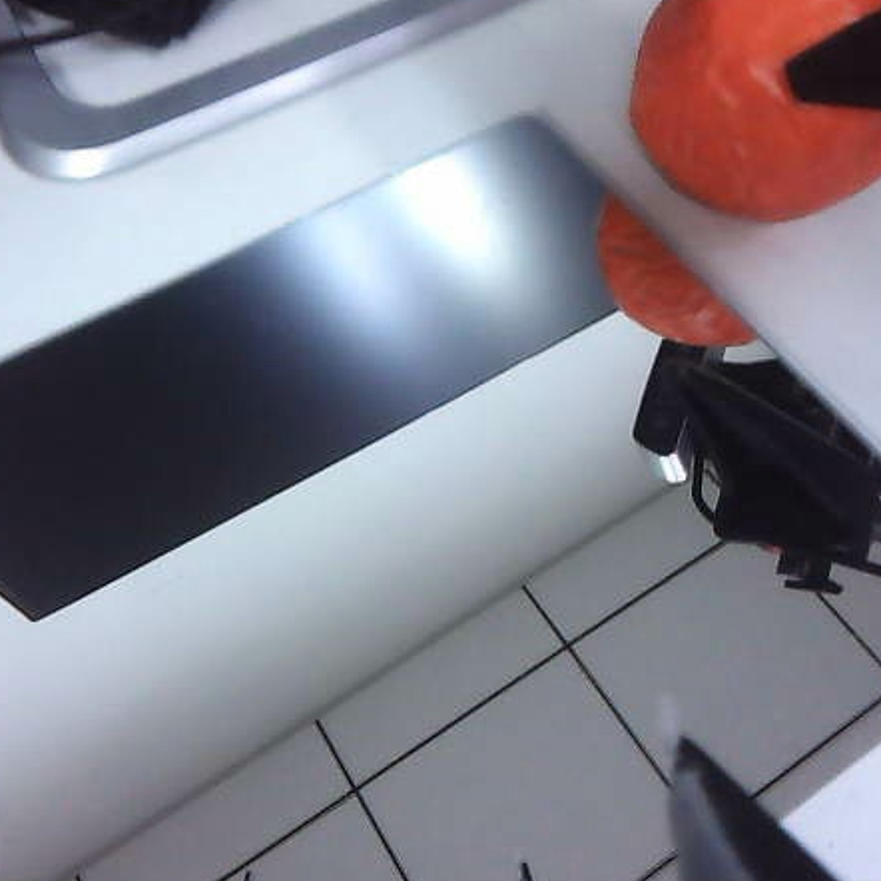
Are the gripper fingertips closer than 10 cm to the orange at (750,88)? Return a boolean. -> False
